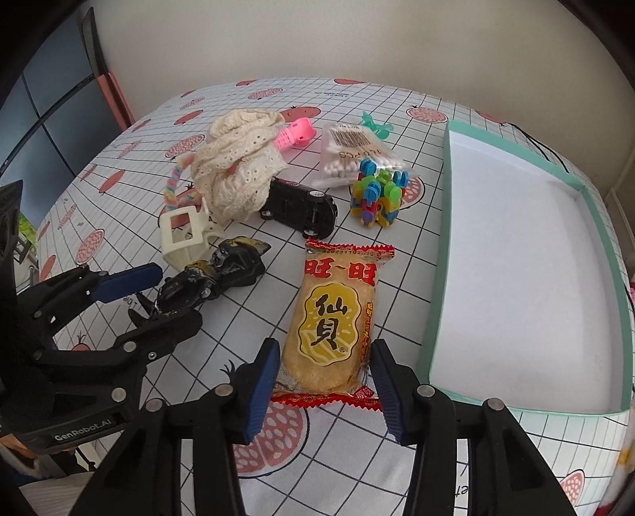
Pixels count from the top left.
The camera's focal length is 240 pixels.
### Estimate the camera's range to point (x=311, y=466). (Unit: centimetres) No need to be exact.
11 centimetres

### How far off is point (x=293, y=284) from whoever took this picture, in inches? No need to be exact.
6 inches

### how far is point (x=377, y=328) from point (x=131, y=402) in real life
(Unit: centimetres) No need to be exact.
14 centimetres

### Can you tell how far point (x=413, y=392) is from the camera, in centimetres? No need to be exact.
8 centimetres

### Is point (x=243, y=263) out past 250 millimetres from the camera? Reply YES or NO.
NO

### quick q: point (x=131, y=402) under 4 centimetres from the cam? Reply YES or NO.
NO

